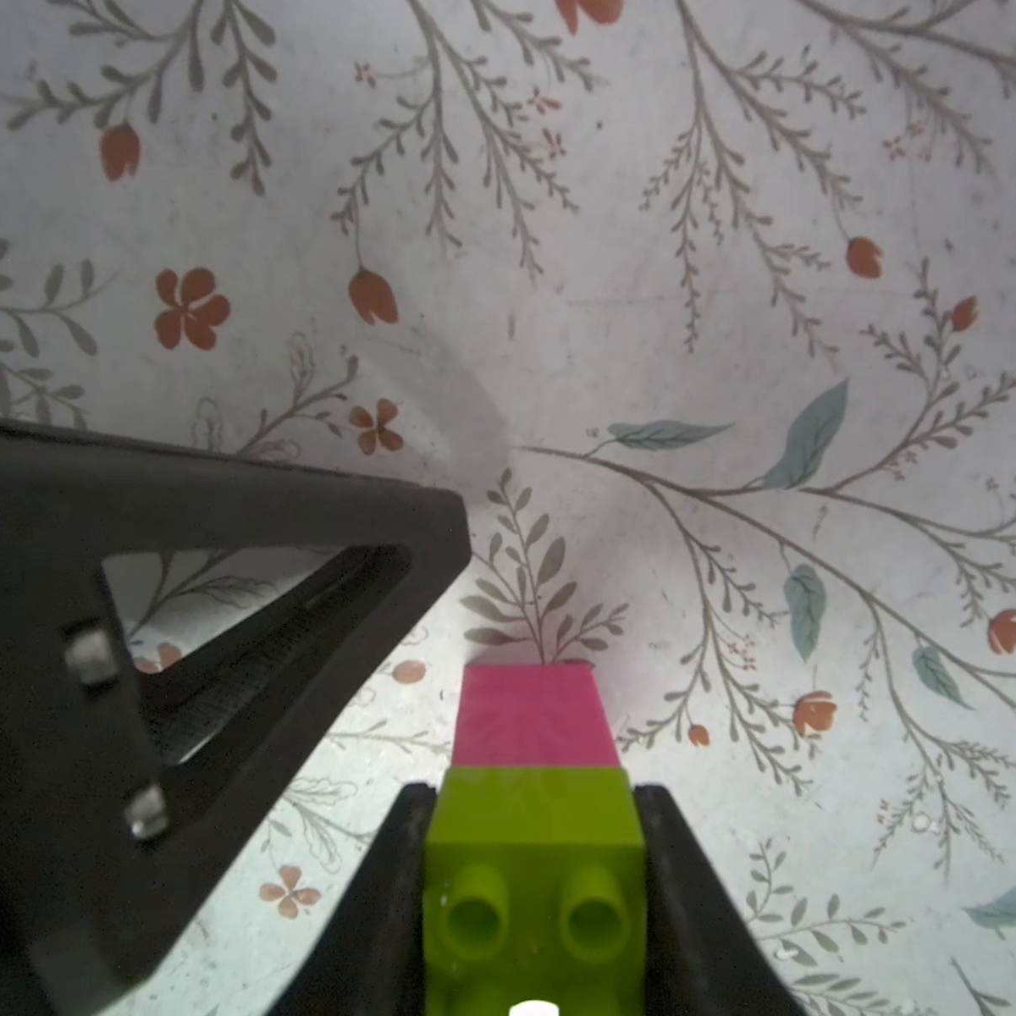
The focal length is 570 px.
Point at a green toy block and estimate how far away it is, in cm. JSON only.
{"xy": [537, 848], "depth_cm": 7.2}
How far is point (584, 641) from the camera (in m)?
0.142
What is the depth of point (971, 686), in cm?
15.0
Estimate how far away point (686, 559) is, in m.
0.139
